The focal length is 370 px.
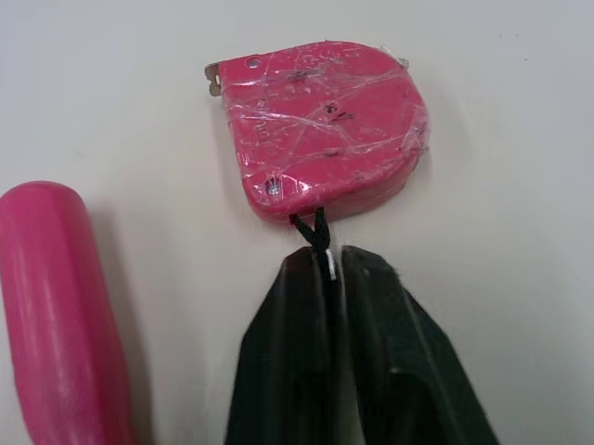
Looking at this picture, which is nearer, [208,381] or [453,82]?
[208,381]

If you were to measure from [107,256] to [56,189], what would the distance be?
0.079 ft

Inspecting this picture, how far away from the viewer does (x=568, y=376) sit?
0.09m

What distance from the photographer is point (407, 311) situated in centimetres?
6.8

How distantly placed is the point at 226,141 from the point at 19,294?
0.07 m

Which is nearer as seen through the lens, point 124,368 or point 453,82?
point 124,368

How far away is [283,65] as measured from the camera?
112mm

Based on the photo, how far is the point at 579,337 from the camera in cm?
9.0

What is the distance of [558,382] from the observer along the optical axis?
86mm

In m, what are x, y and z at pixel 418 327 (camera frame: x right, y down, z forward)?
(0.022, 0.019, 0.066)

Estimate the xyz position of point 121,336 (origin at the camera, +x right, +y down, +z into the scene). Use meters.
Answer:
(-0.048, 0.031, 0.097)

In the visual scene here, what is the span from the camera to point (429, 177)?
0.11 m

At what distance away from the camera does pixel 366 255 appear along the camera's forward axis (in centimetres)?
8.8

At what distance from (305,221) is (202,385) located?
0.05 metres

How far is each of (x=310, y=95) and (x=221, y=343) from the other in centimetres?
7.3

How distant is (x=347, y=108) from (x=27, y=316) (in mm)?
94

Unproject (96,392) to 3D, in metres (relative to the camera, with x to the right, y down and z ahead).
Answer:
(-0.043, 0.036, 0.076)

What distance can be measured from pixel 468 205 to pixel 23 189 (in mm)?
120

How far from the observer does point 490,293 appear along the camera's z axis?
9.6 cm

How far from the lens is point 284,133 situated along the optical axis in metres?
0.10
